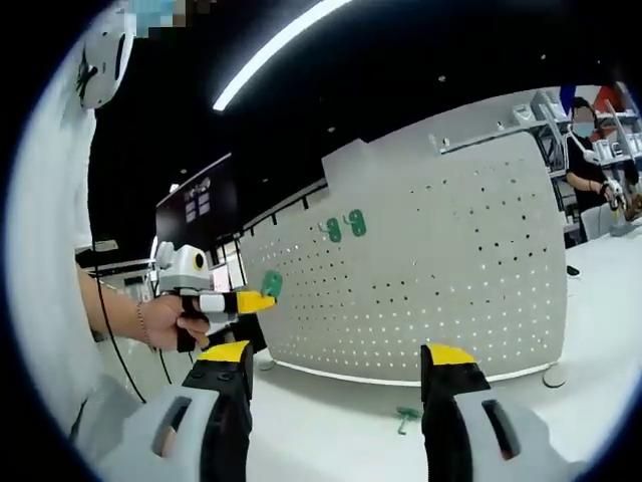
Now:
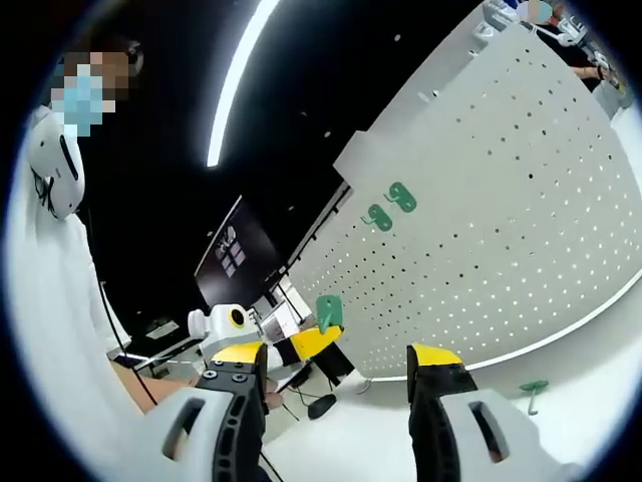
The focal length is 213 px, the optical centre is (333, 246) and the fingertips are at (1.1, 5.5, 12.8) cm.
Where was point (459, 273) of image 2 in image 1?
[389, 298]
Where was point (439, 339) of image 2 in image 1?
[344, 346]
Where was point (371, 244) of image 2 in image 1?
[318, 248]
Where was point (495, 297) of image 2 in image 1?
[410, 329]
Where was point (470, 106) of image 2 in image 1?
[444, 181]
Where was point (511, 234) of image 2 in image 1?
[444, 284]
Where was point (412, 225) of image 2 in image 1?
[357, 247]
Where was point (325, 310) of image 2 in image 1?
[269, 282]
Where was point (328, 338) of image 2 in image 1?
[263, 304]
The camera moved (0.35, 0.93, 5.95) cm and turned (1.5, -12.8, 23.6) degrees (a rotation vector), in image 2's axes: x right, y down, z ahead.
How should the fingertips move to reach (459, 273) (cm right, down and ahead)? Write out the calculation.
Same point in image 1: (389, 298)
Lens distortion: too large to triangulate
Depth by eye ~ 25.3 cm
Right of the camera ~ 17.3 cm
Down from the camera ~ 3.7 cm
From the fingertips = (right, down, depth) - fingertips = (17.3, 3.7, 25.3) - (1.1, 5.5, 12.8) = (16.2, -1.8, 12.5) cm
Would the fingertips close on that exact spot? no
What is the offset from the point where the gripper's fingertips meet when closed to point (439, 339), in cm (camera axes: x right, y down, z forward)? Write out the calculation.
Same point in image 1: (344, 346)
Lens distortion: too large to triangulate
Depth by eye ~ 30.7 cm
Right of the camera ~ 18.2 cm
Down from the camera ~ 16.0 cm
From the fingertips = (right, down, depth) - fingertips = (18.2, 16.0, 30.7) - (1.1, 5.5, 12.8) = (17.1, 10.5, 17.9) cm
Would the fingertips close on that exact spot? no
